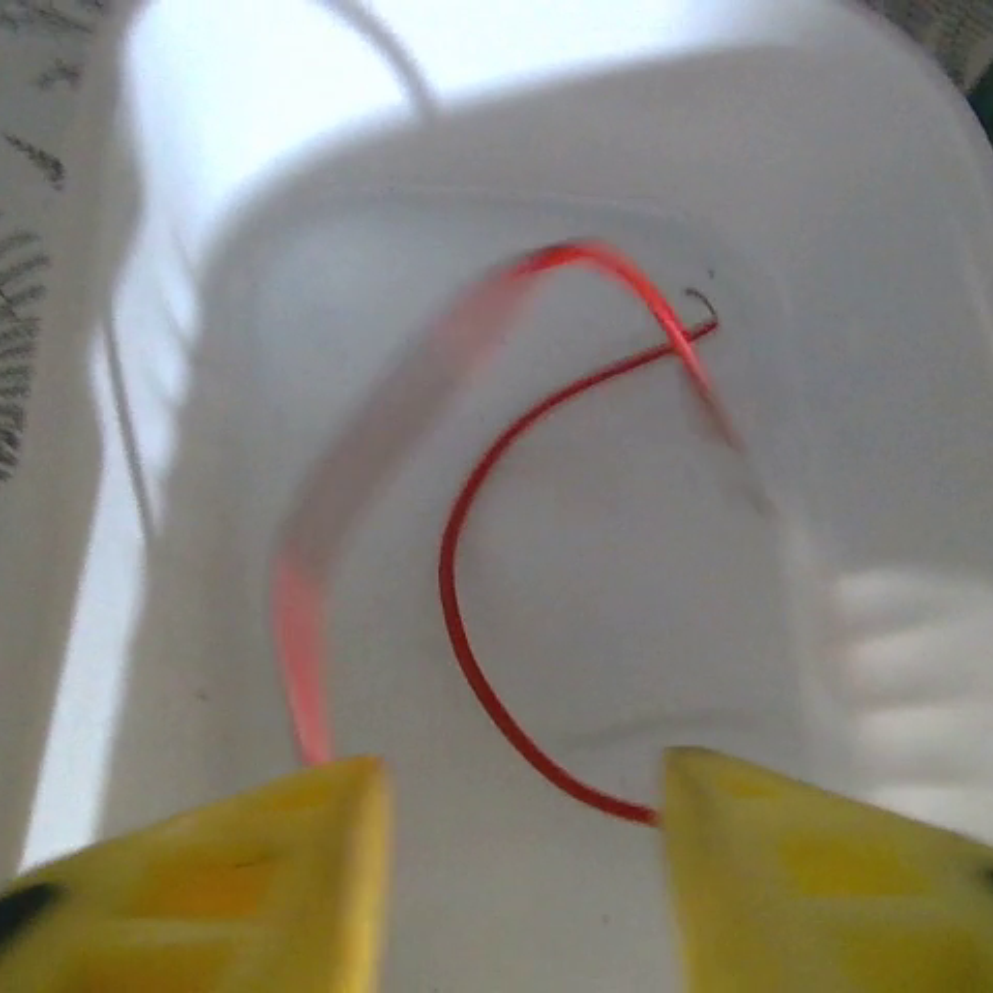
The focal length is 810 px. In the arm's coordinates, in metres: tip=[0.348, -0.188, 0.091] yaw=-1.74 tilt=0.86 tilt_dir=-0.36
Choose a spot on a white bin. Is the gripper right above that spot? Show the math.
White bin: pixel (915, 334)
Going straight down, the gripper lands at: (445, 804)
Error right in the image ~ 0.088 m
Error up in the image ~ 0.088 m
Image right, in the arm's axes = (cos(yaw), sin(yaw)) = (cos(-1.74), sin(-1.74)) = (-0.168, -0.986)
Image up, in the arm's axes = (-sin(yaw), cos(yaw)) = (0.986, -0.168)
Move = error right * image right + error up * image up = 0.088 * (-0.168, -0.986) + 0.088 * (0.986, -0.168) = (0.072, -0.102) m
New position = tip + move = (0.348, -0.188) + (0.072, -0.102) = (0.420, -0.290) m
Distance to move = sqrt(0.072**2 + (-0.102)**2) = 0.125 m
Lined up (within 0.02 m)? 0.125 >= 0.02, so no
